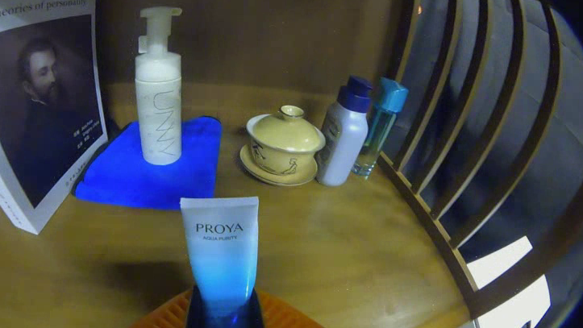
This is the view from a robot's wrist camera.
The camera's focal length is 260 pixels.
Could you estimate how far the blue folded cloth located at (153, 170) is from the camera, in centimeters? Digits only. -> 22.7
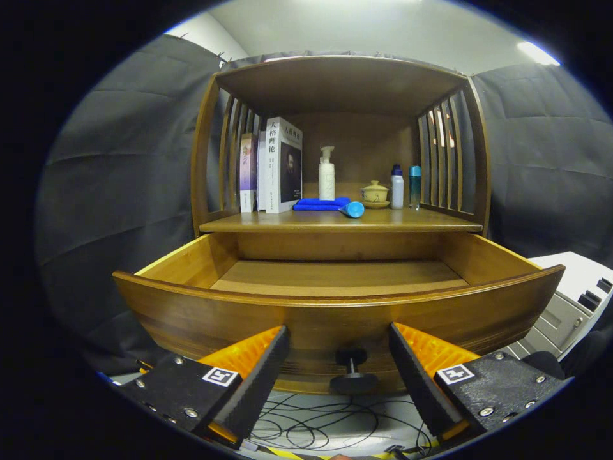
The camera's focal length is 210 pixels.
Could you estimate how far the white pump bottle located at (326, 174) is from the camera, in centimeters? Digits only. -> 54.6
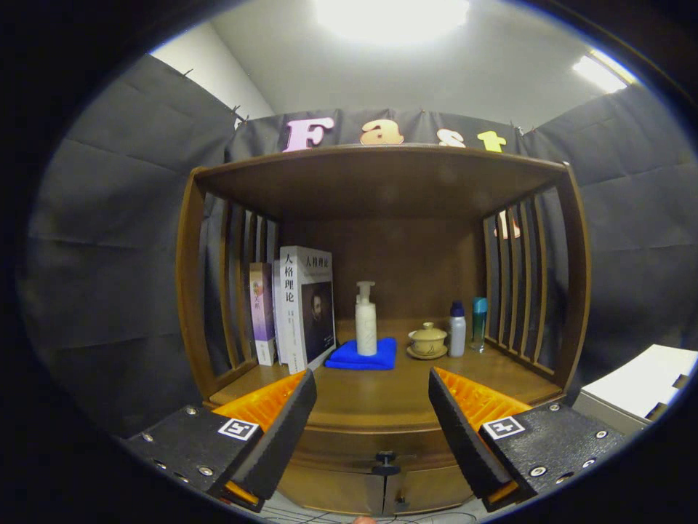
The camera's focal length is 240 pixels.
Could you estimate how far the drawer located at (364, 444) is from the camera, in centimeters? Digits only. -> 21.0
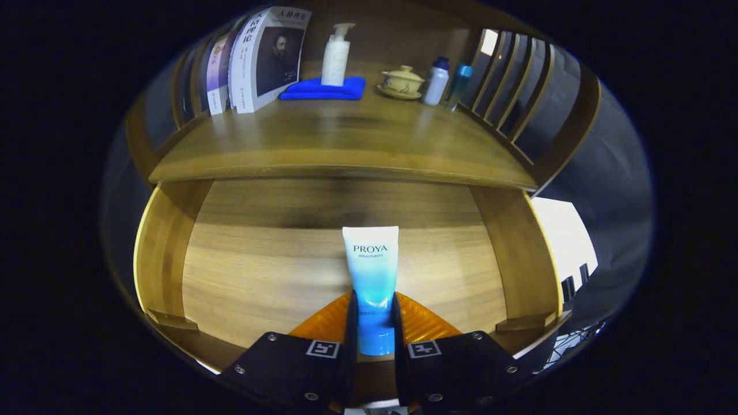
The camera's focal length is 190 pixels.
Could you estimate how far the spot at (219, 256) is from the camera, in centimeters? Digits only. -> 19.0
